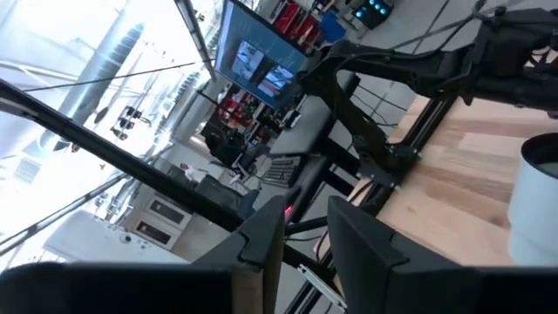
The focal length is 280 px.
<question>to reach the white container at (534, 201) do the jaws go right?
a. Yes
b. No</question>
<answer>a</answer>
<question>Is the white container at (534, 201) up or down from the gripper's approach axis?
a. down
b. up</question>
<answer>a</answer>
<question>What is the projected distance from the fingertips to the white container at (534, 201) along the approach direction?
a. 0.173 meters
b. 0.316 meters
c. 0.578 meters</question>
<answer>a</answer>
